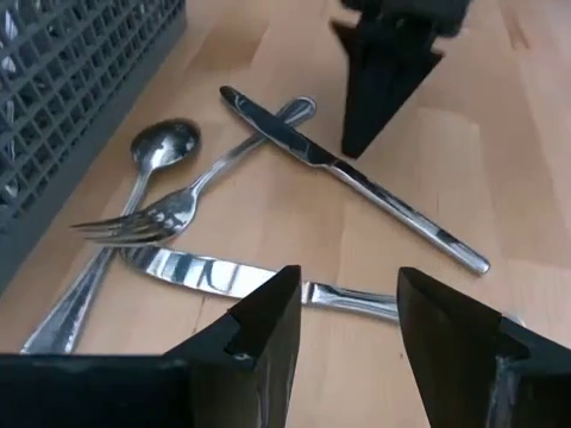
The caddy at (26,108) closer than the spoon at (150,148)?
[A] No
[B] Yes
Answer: [B]
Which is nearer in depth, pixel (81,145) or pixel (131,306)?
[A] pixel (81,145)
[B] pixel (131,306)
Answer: [B]
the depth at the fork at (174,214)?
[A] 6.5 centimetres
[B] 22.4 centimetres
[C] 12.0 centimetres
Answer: [B]
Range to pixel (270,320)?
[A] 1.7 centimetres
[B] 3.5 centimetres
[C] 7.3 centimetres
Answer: [C]
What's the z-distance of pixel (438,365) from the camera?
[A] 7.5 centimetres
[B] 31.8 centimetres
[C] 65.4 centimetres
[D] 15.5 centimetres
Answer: [A]
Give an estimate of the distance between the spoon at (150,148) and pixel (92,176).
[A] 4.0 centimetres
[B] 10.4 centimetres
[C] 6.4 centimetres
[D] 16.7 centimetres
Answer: [A]
